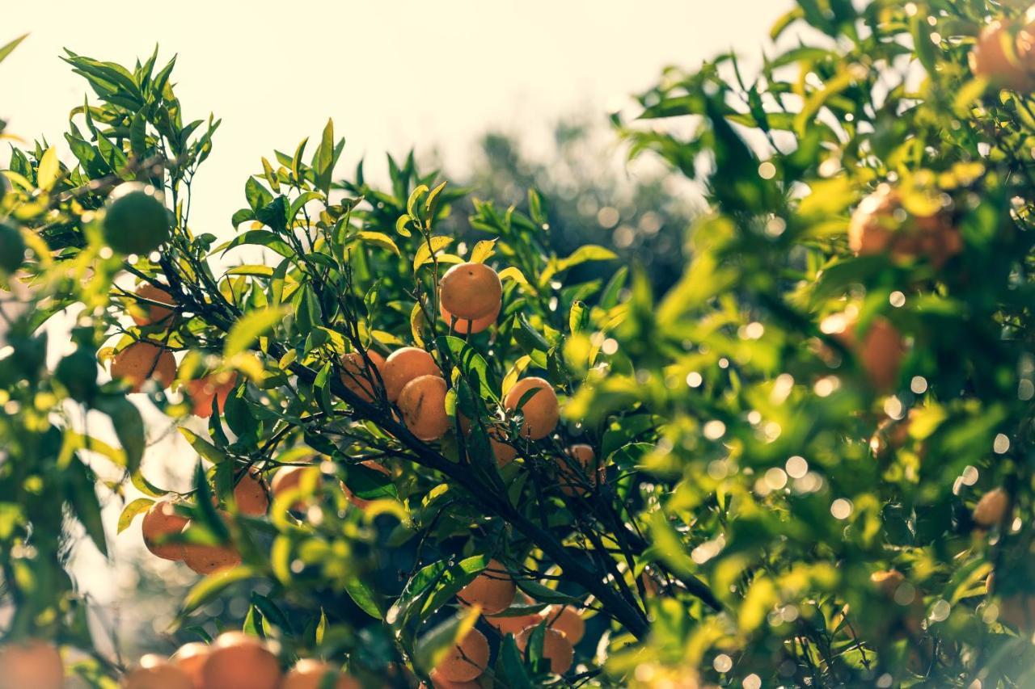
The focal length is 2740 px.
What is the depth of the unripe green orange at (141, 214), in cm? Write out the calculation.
Edges: (136, 181), (136, 255)
True size ~ 6.6 cm
Size in pixels = 255 - 181 = 74 px
Distance = focal length * true size / size in pixels = 2740 * 6.6 / 74 = 244.4 cm
